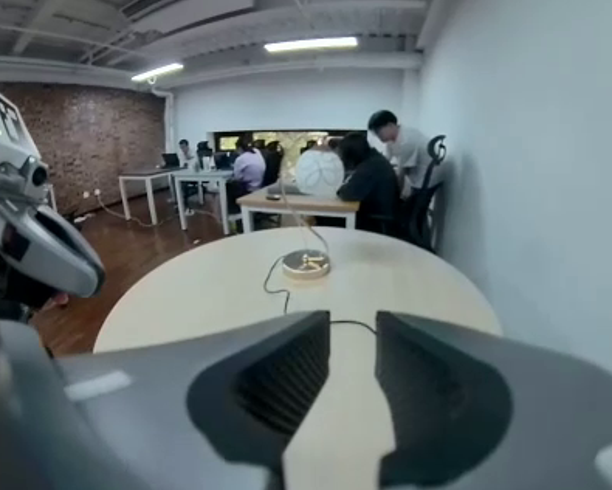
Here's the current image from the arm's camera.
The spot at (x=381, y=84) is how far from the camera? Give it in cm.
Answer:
319
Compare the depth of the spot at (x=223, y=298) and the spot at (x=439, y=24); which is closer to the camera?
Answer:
spot at (x=223, y=298)
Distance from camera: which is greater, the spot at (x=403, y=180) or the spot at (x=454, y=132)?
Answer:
spot at (x=403, y=180)
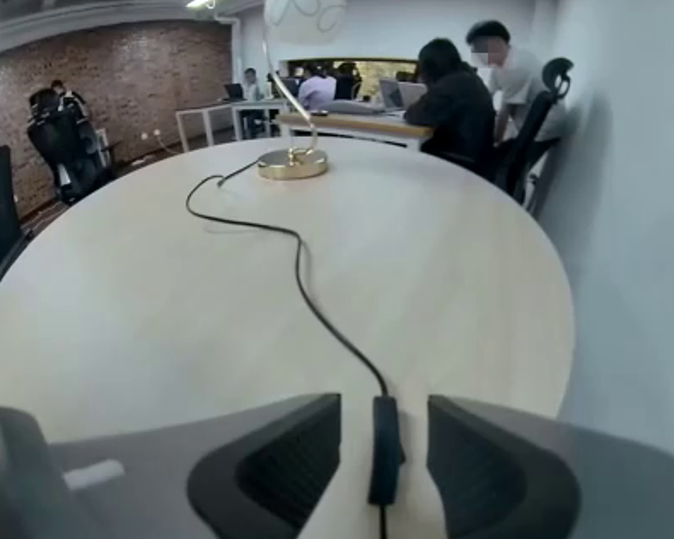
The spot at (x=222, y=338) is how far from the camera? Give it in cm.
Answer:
20
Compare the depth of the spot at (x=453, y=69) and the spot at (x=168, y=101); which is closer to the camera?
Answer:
spot at (x=453, y=69)
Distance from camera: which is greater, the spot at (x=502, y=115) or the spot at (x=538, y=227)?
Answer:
spot at (x=502, y=115)
